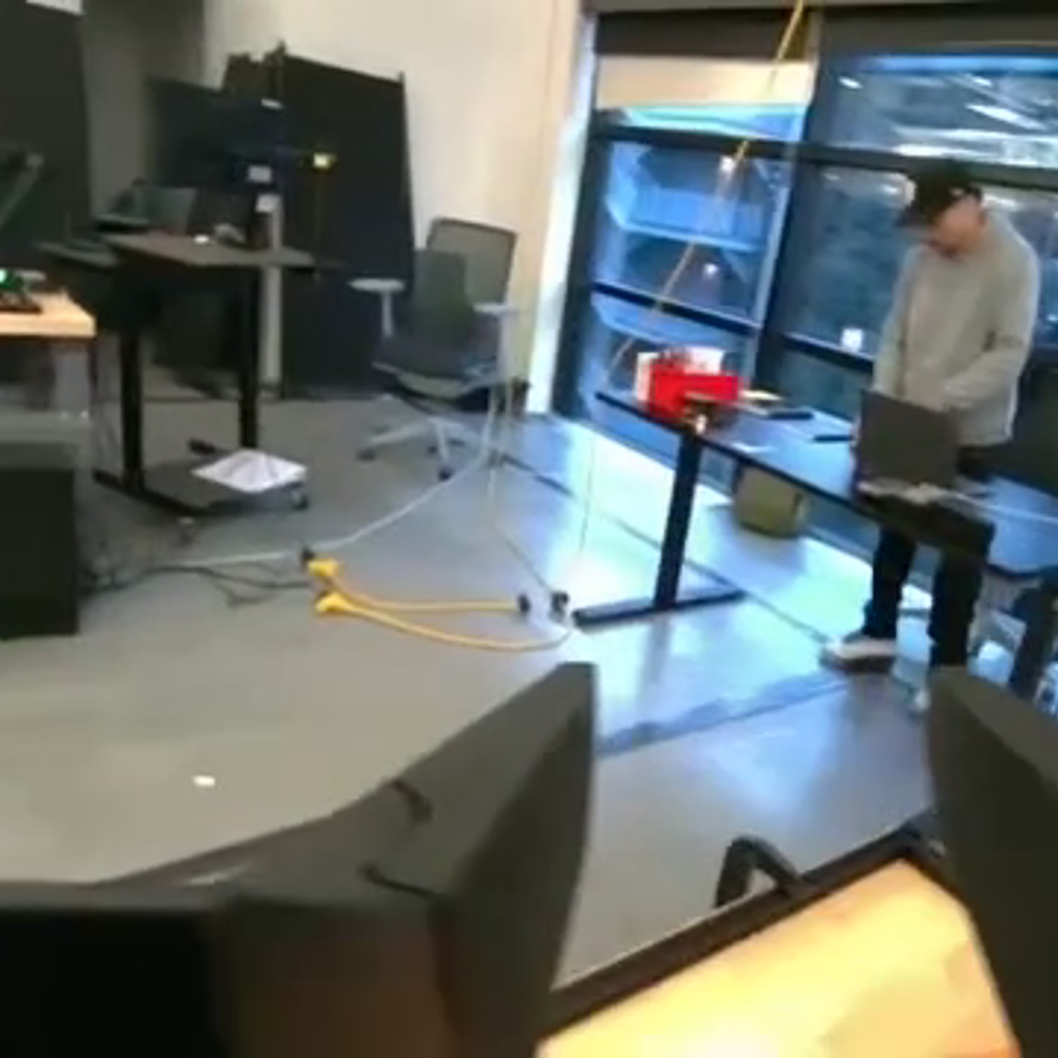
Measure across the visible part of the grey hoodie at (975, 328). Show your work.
Physical size ~ 40.8 cm
Edges: (893, 310), (1031, 340)
Apparent size = sqrt((1031 - 893)**2 + (340 - 310)**2) = 141 px
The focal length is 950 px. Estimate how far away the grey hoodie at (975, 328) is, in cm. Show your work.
Depth = focal length * physical size / apparent size = 950 * 40.8 / 141 = 274.9 cm
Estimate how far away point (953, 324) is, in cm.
271.7
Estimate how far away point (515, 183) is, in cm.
507.6
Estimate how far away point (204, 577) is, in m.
3.046
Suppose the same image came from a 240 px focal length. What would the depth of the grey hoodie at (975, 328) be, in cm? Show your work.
Depth = focal length * physical size / apparent size = 240 * 40.8 / 141 = 69.4 cm
